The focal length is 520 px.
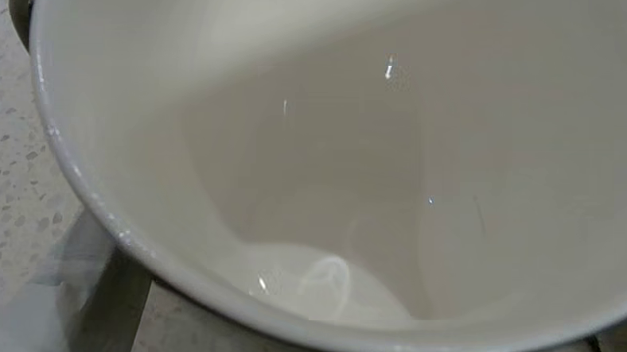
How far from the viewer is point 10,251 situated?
161 millimetres

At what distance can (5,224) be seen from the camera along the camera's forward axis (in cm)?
16.5

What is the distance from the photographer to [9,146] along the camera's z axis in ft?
0.588

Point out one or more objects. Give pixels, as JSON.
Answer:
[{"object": "cup", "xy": [405, 112]}]

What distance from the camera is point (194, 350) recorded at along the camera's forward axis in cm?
14.6

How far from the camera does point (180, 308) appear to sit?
15.1cm

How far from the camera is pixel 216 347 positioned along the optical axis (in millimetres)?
146

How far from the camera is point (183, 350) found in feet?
0.477

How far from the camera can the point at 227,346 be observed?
0.146 m
